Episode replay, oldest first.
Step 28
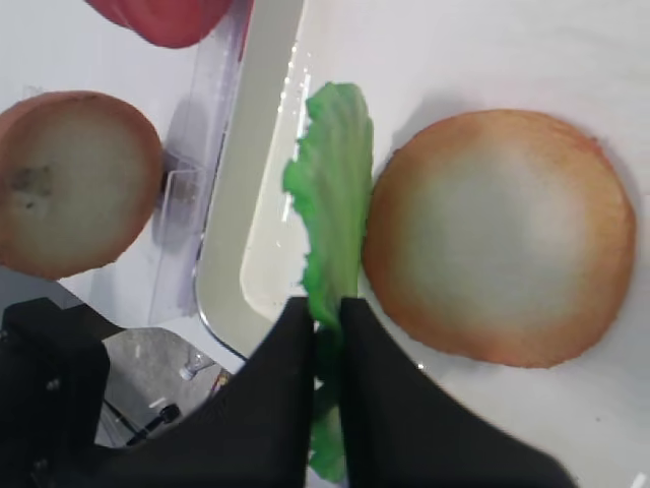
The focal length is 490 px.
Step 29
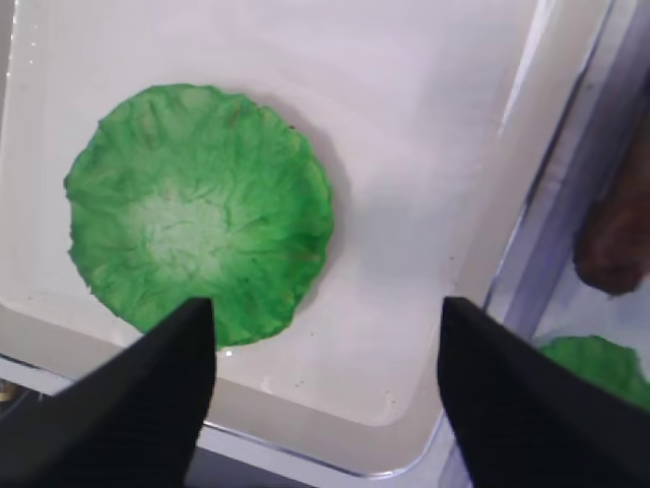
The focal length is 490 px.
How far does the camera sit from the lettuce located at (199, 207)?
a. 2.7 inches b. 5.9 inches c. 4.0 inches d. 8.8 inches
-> d. 8.8 inches
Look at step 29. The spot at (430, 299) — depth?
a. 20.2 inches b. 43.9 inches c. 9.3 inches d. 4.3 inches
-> c. 9.3 inches
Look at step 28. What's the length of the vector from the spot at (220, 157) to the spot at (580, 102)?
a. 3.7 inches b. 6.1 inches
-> b. 6.1 inches
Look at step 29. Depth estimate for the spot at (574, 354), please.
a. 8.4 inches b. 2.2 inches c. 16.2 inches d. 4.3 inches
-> a. 8.4 inches
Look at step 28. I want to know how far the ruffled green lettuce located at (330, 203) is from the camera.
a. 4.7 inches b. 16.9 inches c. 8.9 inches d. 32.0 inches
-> a. 4.7 inches
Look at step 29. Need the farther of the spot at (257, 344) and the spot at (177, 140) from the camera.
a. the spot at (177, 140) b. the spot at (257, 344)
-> b. the spot at (257, 344)
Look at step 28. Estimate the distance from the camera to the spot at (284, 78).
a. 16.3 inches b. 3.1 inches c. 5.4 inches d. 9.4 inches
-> d. 9.4 inches
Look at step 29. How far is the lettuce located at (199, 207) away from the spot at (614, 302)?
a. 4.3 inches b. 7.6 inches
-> b. 7.6 inches
